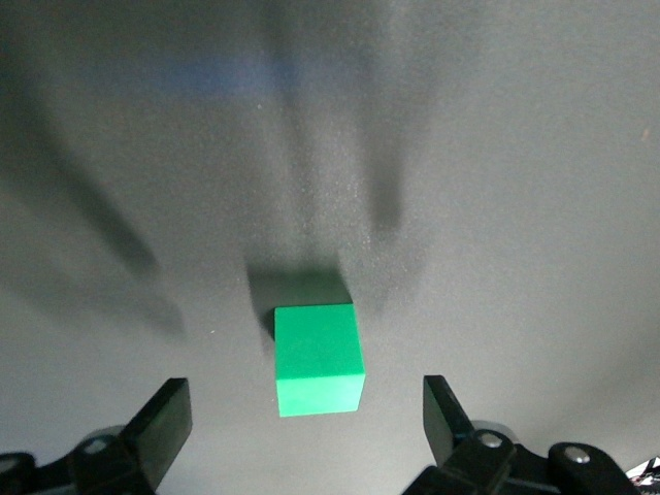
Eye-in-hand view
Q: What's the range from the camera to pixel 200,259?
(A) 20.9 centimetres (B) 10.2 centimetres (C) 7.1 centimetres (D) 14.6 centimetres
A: D
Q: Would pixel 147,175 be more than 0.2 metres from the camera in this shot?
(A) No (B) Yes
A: A
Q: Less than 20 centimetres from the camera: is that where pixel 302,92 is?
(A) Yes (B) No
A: A
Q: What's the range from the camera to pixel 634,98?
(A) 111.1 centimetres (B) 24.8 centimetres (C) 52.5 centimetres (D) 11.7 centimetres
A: D
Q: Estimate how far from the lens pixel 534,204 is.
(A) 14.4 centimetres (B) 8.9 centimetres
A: A
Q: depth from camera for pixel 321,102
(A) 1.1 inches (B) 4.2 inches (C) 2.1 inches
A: B
